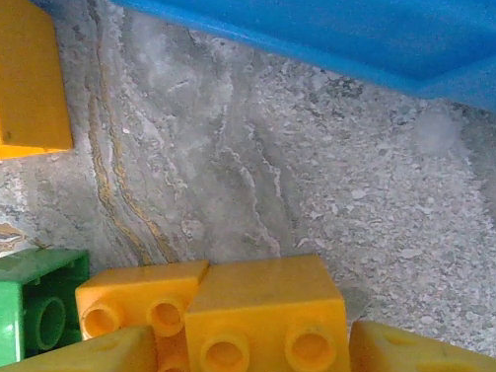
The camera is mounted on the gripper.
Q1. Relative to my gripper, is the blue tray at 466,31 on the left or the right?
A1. right

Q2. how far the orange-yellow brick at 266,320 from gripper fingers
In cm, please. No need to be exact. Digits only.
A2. 2

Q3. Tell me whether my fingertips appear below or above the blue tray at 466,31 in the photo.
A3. below

